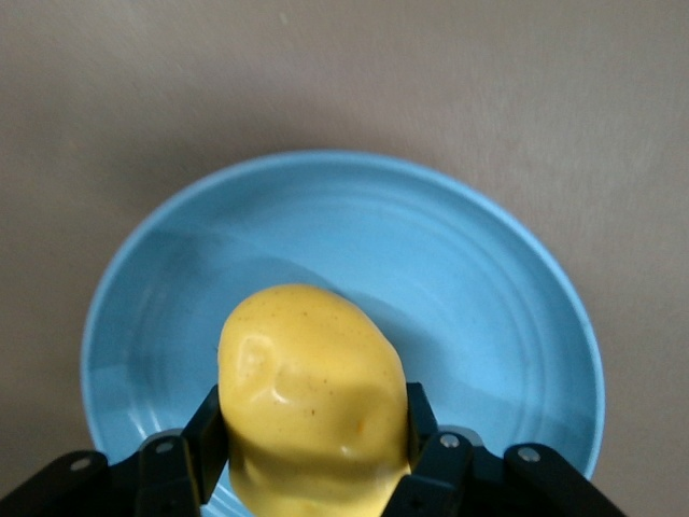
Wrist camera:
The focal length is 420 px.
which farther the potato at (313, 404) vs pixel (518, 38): Pixel (518, 38).
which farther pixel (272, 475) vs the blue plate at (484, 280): The blue plate at (484, 280).
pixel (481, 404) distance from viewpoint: 16.1 centimetres.
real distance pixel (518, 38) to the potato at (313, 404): 14.5 centimetres.
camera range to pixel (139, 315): 17.1 centimetres.
